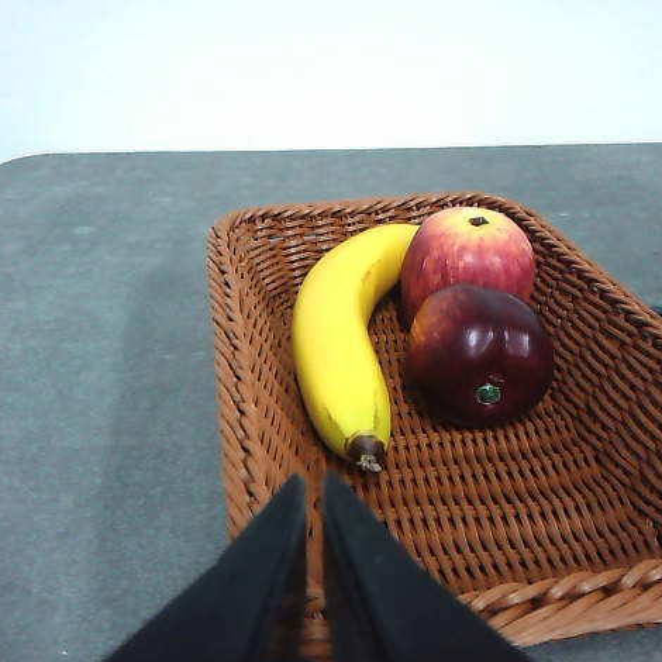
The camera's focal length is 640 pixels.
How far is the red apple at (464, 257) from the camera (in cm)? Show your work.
Actual size ≈ 6.5 cm
Endpoints: (403, 266), (531, 248)
Apparent size = √((531 - 403)² + (266 - 248)²) = 129 px
Depth = focal length · actual size / apparent size = 640 · 6.5 / 129 = 32.2 cm
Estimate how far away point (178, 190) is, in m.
0.59
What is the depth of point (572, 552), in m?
0.24
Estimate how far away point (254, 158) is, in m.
0.67
